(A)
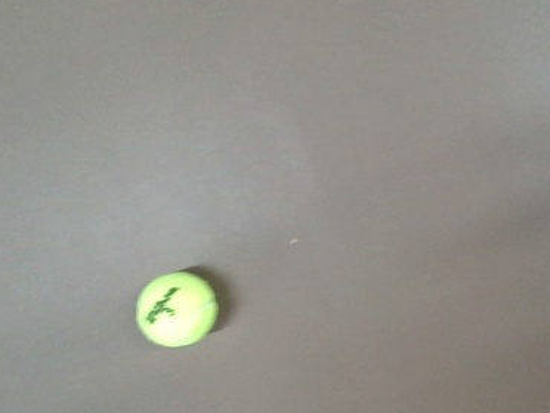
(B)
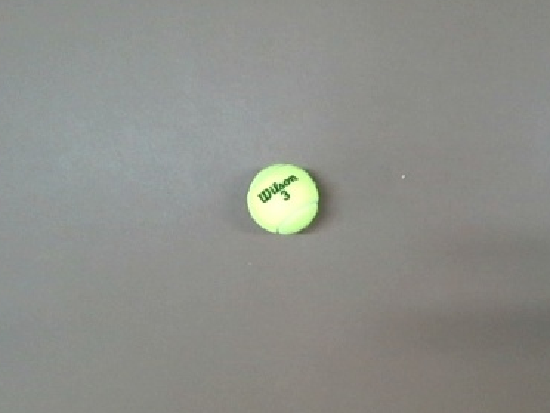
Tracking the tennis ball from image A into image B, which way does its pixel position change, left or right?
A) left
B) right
B)
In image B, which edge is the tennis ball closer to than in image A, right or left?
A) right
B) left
A)
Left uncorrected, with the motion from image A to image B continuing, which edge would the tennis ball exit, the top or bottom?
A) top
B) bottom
A)
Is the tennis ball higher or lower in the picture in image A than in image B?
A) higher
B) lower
B)
